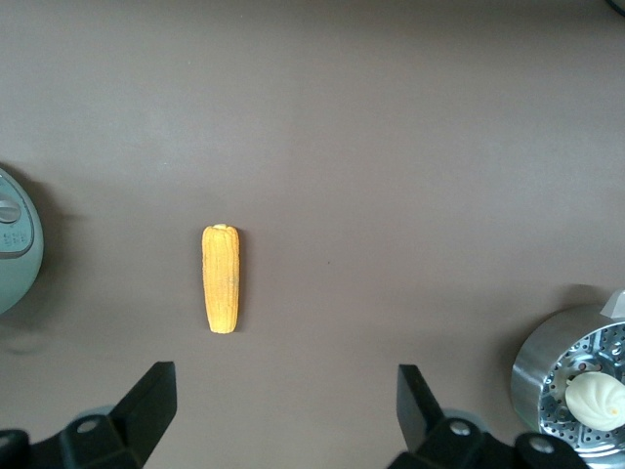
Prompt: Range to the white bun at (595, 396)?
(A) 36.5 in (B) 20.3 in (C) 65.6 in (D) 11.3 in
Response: B

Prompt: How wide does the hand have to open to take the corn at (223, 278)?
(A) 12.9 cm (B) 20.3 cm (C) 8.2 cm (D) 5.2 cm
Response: D

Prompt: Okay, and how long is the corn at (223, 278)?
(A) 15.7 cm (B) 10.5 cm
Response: A

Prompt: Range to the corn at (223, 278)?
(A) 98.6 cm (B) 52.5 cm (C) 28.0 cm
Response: B

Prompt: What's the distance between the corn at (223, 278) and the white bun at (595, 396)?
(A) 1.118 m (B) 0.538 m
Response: B

